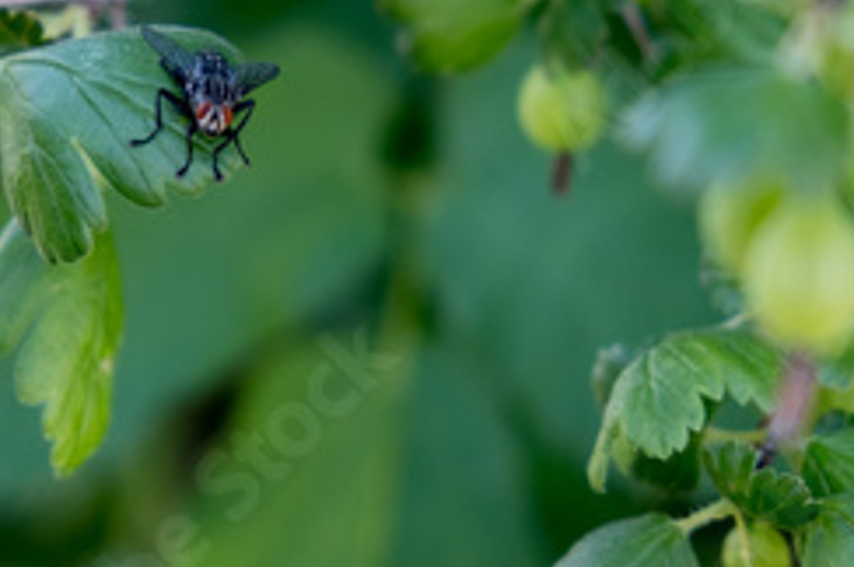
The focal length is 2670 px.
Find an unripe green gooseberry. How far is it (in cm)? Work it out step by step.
Position in the image: (810, 274)
Endpoints: (799, 197), (817, 351)
Apparent span = √((817 − 799)² + (351 − 197)²) = 155 px
Physical span ≈ 1.0 cm
Depth = focal length × physical span ÷ apparent span = 2670 × 1.0 ÷ 155 = 17.2 cm
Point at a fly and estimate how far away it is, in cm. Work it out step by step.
Position in the image: (208, 96)
Endpoints: (148, 26), (250, 166)
Apparent span = √((250 − 148)² + (166 − 26)²) = 173 px
Physical span ≈ 1.5 cm
Depth = focal length × physical span ÷ apparent span = 2670 × 1.5 ÷ 173 = 23.2 cm
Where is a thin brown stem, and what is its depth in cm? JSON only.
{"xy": [8, 1], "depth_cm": 24.0}
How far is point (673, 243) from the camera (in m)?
0.36
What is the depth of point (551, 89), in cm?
25.3
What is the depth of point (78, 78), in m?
0.23
